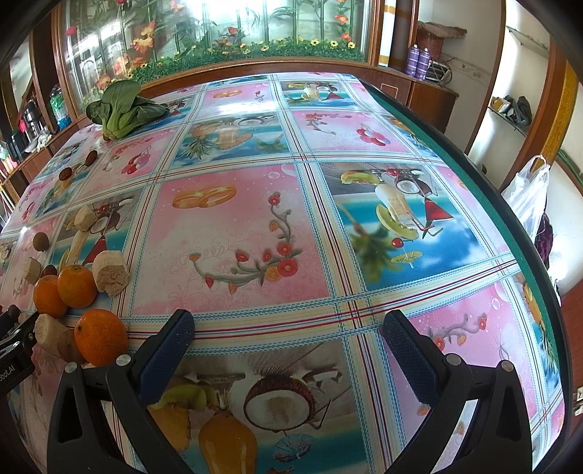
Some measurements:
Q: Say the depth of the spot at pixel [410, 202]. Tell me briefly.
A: 17cm from the camera.
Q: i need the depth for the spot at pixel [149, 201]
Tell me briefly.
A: It's about 17cm away.
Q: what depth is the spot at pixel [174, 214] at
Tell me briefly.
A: Roughly 16cm from the viewpoint.
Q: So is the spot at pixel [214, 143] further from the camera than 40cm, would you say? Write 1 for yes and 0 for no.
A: 0
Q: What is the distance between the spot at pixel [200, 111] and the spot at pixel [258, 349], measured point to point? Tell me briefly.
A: I get 36cm.
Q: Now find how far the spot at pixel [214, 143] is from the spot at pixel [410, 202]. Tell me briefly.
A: I get 21cm.
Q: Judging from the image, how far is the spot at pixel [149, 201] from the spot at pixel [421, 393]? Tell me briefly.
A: roughly 22cm
